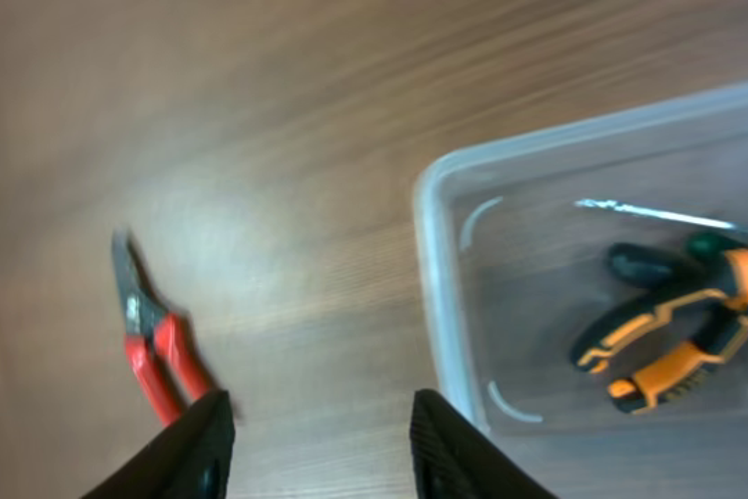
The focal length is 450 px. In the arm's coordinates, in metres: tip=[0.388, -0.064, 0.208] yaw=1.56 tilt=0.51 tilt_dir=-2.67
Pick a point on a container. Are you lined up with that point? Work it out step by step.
Container: at (672, 154)
Where the gripper would land: (406, 297)
Offset right in the picture ≈ 0.158 m
Offset up in the picture ≈ 0.092 m
Picture right, in the arm's axes = (cos(yaw), sin(yaw)) = (cos(1.56), sin(1.56)) = (0.011, 1.000)
Picture up, in the arm's axes = (-sin(yaw), cos(yaw)) = (-1.000, 0.011)
Move = offset right * picture right + offset up * picture up = 0.158 * (0.011, 1.000) + 0.092 * (-1.000, 0.011) = (-0.090, 0.159) m
Target = tip + move = (0.388, -0.064) + (-0.090, 0.159) = (0.298, 0.095) m
Distance to move = sqrt((-0.090)^2 + 0.159^2) = 0.183 m
Lined up (within 0.02 m)? 0.183 >= 0.02, so no
